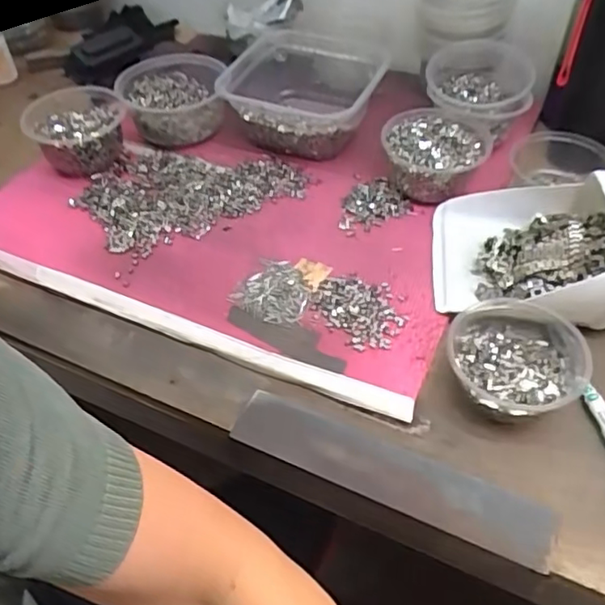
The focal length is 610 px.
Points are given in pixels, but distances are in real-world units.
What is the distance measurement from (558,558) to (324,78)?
62.1 centimetres

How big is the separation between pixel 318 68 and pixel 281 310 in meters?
0.39

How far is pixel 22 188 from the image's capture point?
0.70 metres

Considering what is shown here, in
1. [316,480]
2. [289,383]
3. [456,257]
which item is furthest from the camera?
[456,257]

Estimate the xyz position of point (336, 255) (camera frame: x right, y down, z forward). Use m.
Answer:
(0.034, -0.047, 0.609)

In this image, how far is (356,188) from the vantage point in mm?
655

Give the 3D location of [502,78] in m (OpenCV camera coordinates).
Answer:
(0.229, -0.257, 0.694)

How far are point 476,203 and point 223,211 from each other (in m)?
0.27

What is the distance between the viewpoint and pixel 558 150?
665 mm

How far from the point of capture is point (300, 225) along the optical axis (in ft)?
2.09

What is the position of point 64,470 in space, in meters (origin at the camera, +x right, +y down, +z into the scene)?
(-0.107, 0.075, 0.272)

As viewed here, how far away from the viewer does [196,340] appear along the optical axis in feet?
1.80

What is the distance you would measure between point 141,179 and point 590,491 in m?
0.54

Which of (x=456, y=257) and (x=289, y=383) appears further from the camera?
(x=456, y=257)

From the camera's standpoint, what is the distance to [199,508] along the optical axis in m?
0.34

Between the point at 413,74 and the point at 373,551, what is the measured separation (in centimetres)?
70.6

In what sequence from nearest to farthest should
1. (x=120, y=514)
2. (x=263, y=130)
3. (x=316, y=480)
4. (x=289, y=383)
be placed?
(x=120, y=514), (x=316, y=480), (x=289, y=383), (x=263, y=130)

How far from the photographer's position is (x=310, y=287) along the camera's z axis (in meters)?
0.57

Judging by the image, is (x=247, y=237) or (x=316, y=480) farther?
(x=247, y=237)

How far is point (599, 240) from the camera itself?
1.782 ft

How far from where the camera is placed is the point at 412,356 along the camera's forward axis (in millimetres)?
519

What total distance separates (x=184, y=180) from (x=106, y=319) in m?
0.20

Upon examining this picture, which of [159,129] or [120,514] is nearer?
[120,514]
